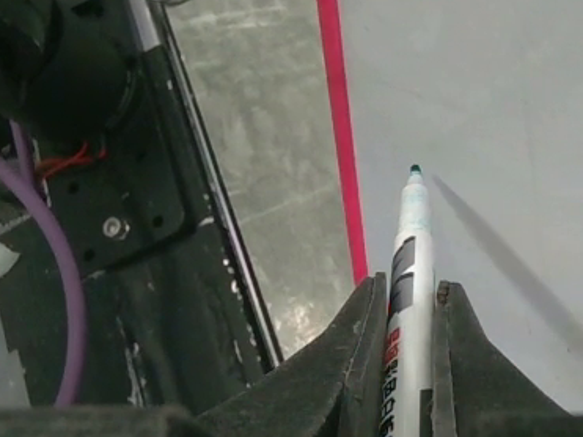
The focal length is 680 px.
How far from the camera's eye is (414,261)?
14.4 centimetres

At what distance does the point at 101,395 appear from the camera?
0.356 metres

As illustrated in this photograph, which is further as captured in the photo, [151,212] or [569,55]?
[151,212]

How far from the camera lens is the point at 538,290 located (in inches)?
8.03

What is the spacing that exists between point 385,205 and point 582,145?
0.225ft

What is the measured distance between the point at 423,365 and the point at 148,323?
268 mm

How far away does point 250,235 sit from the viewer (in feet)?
1.171

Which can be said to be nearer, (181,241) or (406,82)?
(406,82)

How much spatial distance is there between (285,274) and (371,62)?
17.6 centimetres

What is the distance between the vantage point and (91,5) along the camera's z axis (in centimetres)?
42.4

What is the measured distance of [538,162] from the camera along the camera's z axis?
17.5 cm

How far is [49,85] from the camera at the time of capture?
34.9 centimetres

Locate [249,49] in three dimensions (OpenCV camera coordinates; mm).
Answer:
(-22, -94, 390)

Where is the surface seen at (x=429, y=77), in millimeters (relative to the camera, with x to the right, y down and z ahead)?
(36, -37, 177)

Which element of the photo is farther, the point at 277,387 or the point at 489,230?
the point at 489,230

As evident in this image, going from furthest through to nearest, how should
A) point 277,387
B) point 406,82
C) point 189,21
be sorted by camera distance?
1. point 189,21
2. point 406,82
3. point 277,387

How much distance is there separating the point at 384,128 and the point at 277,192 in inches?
6.54

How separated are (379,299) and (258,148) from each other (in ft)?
0.810

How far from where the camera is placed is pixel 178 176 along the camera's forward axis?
0.377 meters

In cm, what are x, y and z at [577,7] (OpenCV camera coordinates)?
(6.4, -4.8, 14.5)

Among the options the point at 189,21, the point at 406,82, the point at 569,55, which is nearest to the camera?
the point at 569,55

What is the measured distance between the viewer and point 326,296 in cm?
33.2

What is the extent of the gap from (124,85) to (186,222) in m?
0.083
